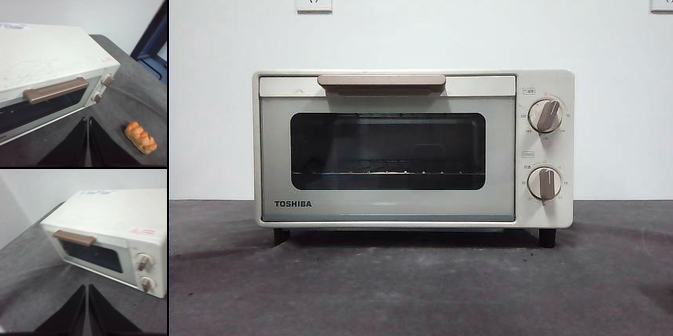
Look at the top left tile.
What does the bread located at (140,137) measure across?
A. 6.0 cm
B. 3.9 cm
A
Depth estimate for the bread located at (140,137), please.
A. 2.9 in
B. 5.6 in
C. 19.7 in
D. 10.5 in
C
